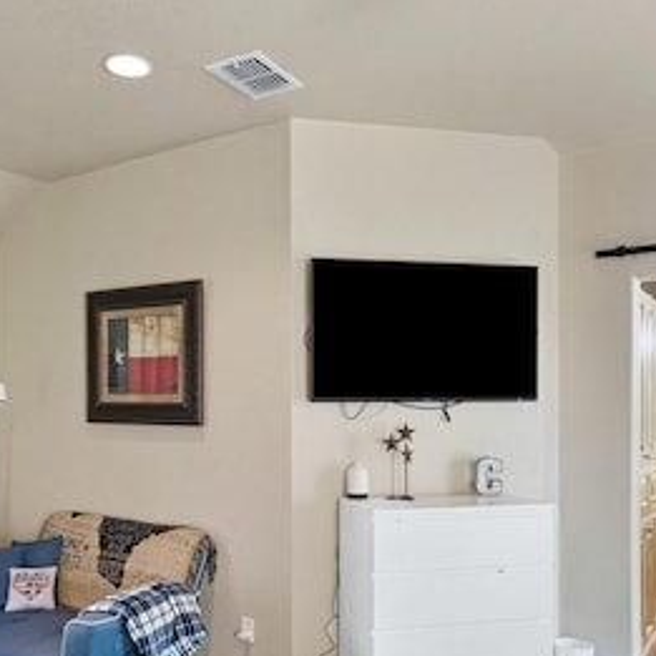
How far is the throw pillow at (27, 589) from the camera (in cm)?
375.4
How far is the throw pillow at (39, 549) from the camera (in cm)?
388.3
